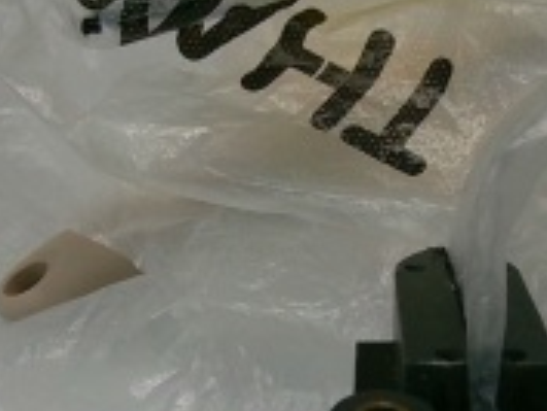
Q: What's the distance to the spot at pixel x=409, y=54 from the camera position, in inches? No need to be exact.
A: roughly 7 inches
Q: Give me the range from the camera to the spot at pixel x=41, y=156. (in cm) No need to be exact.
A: roughly 19 centimeters
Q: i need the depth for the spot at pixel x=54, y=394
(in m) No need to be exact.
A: roughly 0.17 meters
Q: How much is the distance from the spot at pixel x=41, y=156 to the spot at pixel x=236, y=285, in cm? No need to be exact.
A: roughly 7 centimeters
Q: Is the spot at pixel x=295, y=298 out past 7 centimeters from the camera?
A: yes
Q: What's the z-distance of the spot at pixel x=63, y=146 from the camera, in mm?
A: roughly 194 millimeters
